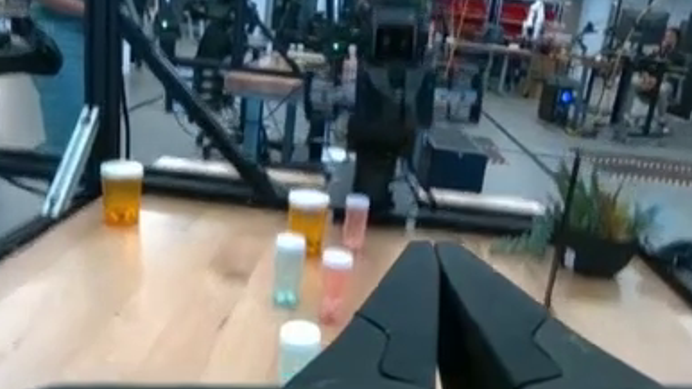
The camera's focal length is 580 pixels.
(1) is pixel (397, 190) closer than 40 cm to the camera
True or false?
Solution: false
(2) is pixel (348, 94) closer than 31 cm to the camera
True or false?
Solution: false
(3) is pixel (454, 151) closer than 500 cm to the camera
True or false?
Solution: true
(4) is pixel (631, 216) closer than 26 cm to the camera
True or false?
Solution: false
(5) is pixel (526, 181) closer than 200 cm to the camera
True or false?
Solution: false
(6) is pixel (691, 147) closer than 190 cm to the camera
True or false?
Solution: false
